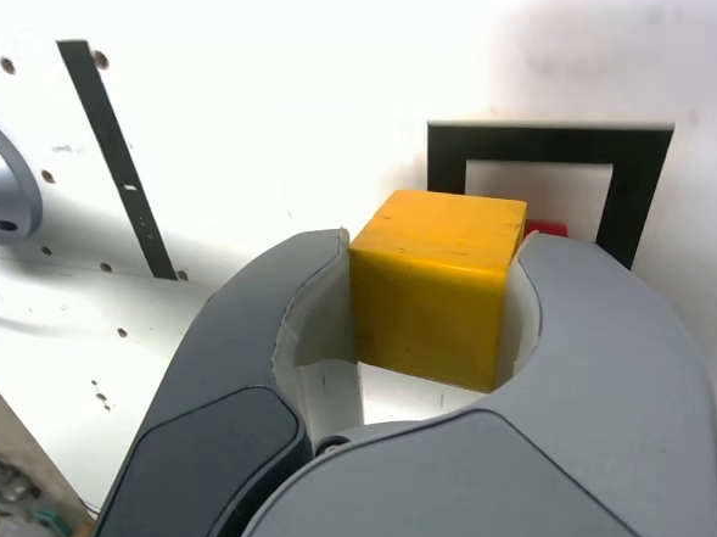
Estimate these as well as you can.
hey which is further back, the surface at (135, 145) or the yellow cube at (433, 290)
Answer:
the surface at (135, 145)
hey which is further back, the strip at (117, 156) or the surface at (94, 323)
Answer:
the surface at (94, 323)
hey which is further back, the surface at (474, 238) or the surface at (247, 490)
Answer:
the surface at (474, 238)
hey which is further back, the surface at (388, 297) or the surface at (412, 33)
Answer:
the surface at (412, 33)
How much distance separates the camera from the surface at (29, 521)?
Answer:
121.2 inches
